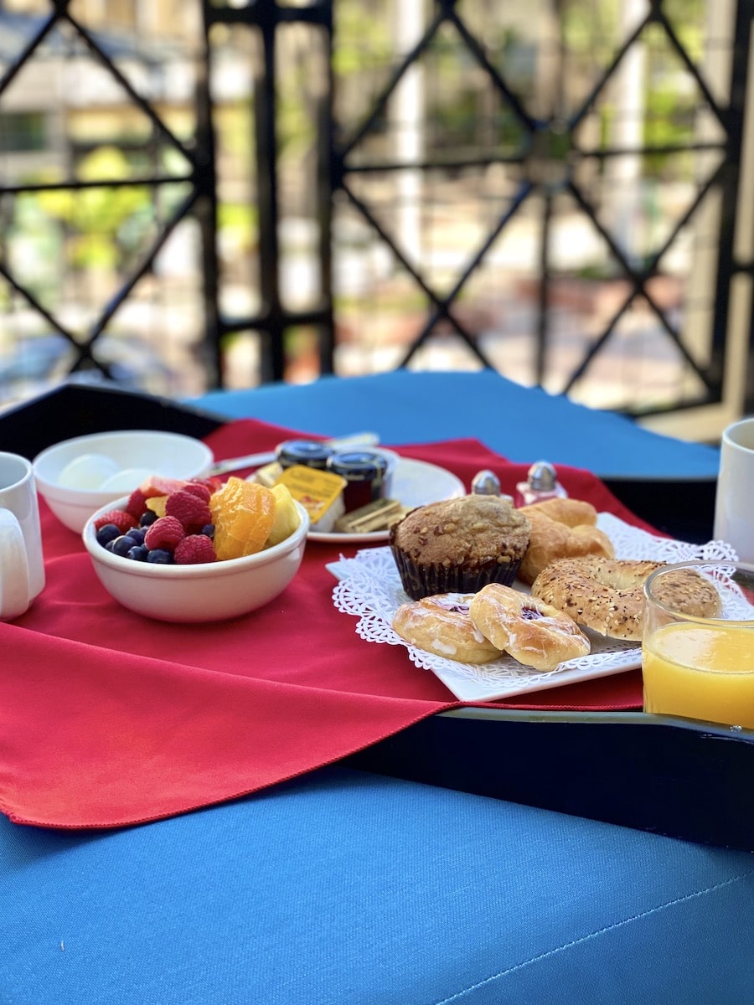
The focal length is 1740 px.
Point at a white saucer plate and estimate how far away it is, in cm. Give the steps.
Pixel: (407, 493)
Edge pixels: (311, 539), (449, 471)
Size in the image = sqrt((449 - 311)**2 + (539 - 471)**2) = 154 px
True size ~ 11.3 cm
Depth = focal length * true size / size in the image = 1740 * 11.3 / 154 = 127.7 cm
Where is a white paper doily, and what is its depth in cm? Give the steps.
Pixel: (506, 672)
Edge pixels: (358, 627), (735, 558)
Size in the image = sqrt((735 - 358)**2 + (627 - 558)**2) = 383 px
True size ~ 23.4 cm
Depth = focal length * true size / size in the image = 1740 * 23.4 / 383 = 106.3 cm
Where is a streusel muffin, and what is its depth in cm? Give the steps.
Pixel: (458, 544)
Edge pixels: (395, 559), (529, 529)
Size in the image = sqrt((529 - 395)**2 + (559 - 529)**2) = 137 px
True size ~ 8.6 cm
Depth = focal length * true size / size in the image = 1740 * 8.6 / 137 = 109.2 cm
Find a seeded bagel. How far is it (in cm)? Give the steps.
Pixel: (597, 593)
Edge pixels: (534, 579), (642, 603)
Size in the image = sqrt((642 - 534)**2 + (603 - 579)**2) = 111 px
True size ~ 6.5 cm
Depth = focal length * true size / size in the image = 1740 * 6.5 / 111 = 101.9 cm
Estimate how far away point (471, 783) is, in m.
0.938
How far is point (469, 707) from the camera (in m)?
0.938
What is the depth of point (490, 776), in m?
0.931
